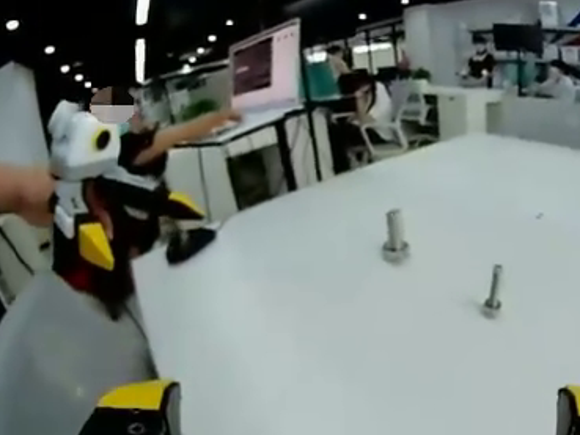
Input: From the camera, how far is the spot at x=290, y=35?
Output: 80 cm
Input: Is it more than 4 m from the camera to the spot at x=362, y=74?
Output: no
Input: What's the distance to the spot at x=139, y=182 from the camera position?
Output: 36 cm
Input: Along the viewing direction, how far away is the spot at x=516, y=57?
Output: 266 cm
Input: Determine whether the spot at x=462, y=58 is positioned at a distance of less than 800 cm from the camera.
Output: yes
